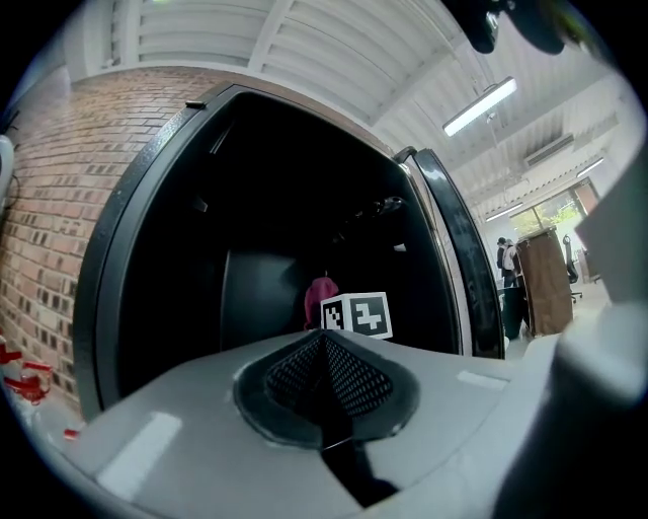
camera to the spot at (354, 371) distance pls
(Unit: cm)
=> Roughly 7.0 centimetres.
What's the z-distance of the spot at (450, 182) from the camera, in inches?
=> It's 8.0 inches away.
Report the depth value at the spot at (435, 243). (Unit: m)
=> I'd say 0.213 metres.
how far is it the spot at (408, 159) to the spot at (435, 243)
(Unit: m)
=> They're about 0.204 metres apart.
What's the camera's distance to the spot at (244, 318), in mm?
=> The spot at (244, 318) sits about 317 millimetres away.
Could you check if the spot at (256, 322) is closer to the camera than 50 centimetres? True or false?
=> true
